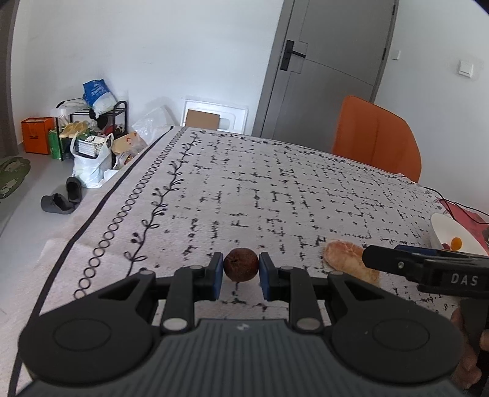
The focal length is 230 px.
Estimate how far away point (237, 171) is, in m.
0.328
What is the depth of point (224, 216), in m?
0.236
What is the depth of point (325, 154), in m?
0.482
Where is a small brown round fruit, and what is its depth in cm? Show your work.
Position in the image: (241, 264)
Edges: (241, 248), (241, 282)
Size in the image = 282 - 248 = 34 px
Physical size ≈ 2.1 cm
Depth = focal length * physical size / size in the image = 230 * 2.1 / 34 = 14.2 cm
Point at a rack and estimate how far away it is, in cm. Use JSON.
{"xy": [121, 108], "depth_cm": 146.6}
